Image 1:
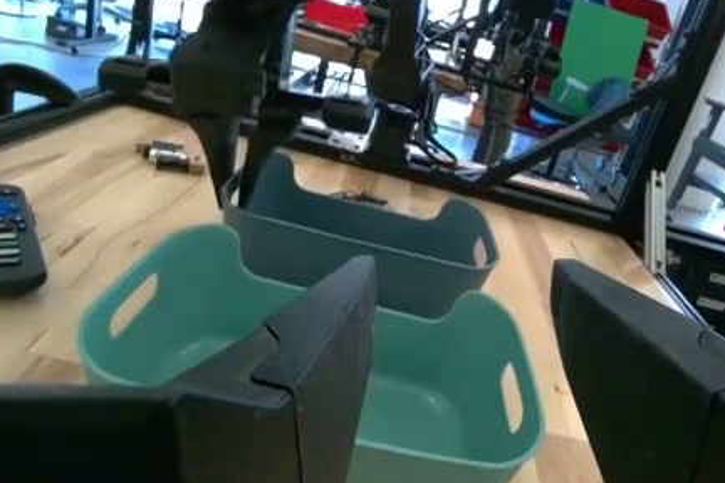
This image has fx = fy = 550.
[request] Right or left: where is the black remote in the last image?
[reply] left
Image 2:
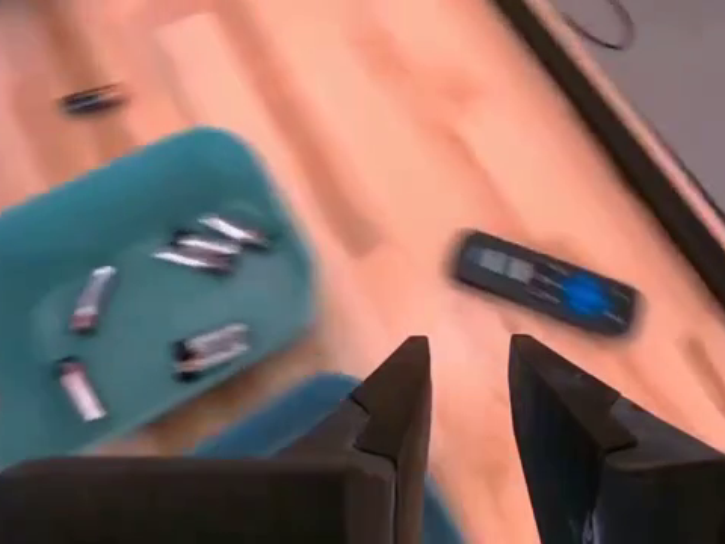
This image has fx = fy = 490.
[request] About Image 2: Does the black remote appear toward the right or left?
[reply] right
